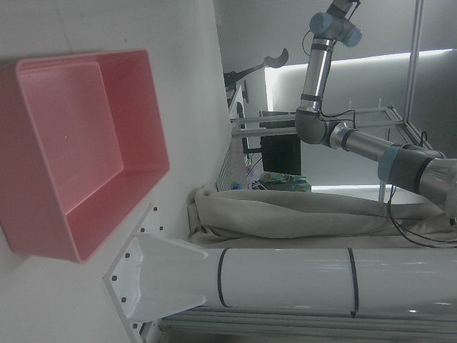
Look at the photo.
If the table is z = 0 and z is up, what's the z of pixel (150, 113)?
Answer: 0.087 metres
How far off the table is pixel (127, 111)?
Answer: 0.039 metres
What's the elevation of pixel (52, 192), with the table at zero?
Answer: 0.098 metres
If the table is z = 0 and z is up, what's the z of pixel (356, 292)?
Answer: 0.460 metres
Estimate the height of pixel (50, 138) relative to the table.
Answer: 0.000 metres
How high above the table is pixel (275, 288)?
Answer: 0.310 metres
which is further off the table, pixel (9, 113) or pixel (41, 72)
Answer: pixel (9, 113)
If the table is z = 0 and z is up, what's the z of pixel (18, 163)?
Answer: 0.065 metres
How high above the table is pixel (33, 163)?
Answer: 0.085 metres
